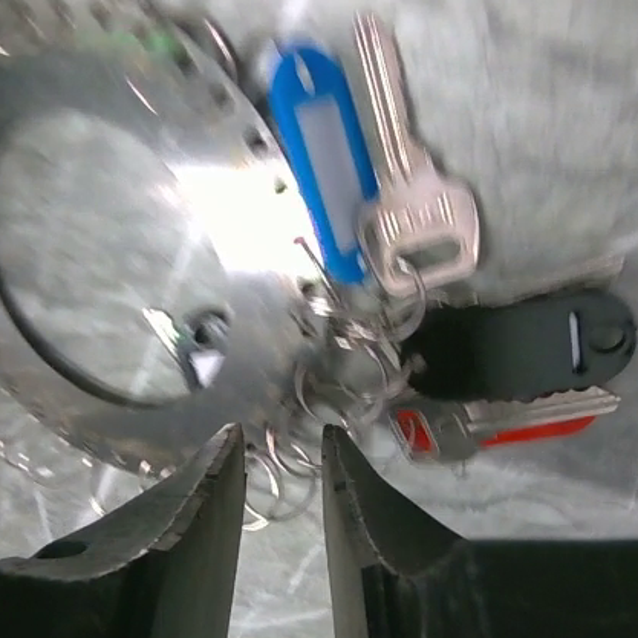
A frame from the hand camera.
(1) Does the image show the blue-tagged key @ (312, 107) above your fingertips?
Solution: Yes
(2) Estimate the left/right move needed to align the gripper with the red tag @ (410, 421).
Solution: Right: 3.3 cm
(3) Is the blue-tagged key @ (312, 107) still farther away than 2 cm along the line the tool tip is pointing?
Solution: Yes
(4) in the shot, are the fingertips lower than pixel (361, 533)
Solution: No
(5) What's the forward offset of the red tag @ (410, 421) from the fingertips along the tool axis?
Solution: 0.6 cm
